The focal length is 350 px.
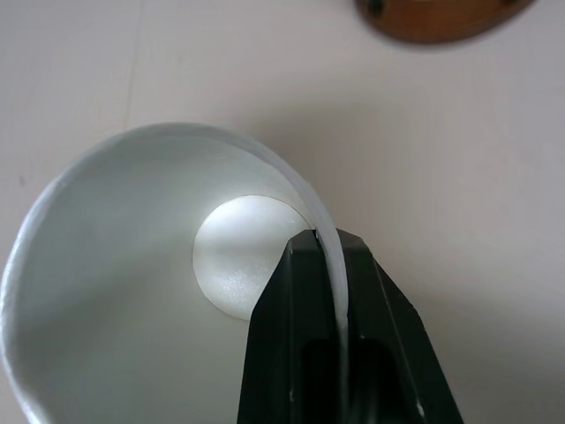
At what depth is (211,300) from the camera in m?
0.126

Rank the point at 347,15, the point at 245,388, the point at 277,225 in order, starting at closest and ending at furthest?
the point at 245,388 → the point at 277,225 → the point at 347,15

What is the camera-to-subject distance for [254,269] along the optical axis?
0.124 meters

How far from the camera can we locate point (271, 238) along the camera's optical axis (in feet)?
0.396

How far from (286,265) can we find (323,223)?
0.012 metres

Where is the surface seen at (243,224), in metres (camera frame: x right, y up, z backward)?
(-0.013, -0.004, -0.122)

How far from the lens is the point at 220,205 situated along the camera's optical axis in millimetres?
122

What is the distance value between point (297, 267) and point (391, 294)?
0.73 inches

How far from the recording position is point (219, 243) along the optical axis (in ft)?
0.410

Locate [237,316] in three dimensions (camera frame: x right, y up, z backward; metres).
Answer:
(-0.016, -0.037, -0.125)

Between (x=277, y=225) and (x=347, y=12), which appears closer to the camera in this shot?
(x=277, y=225)

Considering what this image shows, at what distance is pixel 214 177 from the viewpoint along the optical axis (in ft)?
0.331

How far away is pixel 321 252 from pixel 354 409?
0.029m

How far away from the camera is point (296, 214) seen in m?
0.118

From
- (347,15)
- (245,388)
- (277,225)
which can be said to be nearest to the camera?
(245,388)

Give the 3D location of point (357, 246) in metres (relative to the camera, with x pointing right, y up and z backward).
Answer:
(0.016, -0.007, -0.073)

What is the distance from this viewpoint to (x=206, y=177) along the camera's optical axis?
0.326 ft

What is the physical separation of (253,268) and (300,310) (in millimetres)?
64

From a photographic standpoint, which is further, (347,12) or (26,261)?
(347,12)

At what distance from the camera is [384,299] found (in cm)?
6.3

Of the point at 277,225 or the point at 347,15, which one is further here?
the point at 347,15
